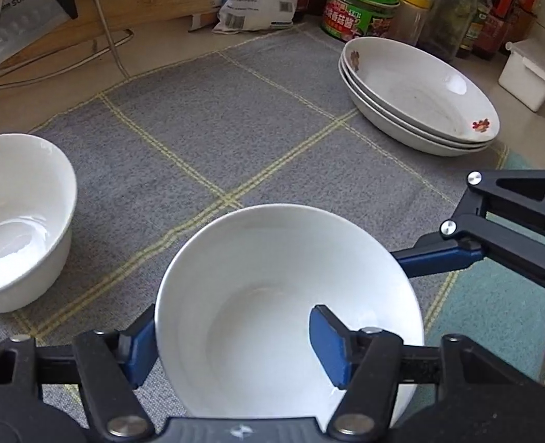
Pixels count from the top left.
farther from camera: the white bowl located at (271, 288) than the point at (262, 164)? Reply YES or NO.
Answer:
NO
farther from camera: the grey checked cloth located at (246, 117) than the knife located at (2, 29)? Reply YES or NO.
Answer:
YES
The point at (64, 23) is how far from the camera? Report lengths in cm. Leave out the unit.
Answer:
26
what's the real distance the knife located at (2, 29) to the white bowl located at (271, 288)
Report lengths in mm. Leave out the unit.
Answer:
277
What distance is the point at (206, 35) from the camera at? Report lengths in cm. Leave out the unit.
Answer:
43
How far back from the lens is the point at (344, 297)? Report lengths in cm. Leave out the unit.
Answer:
18
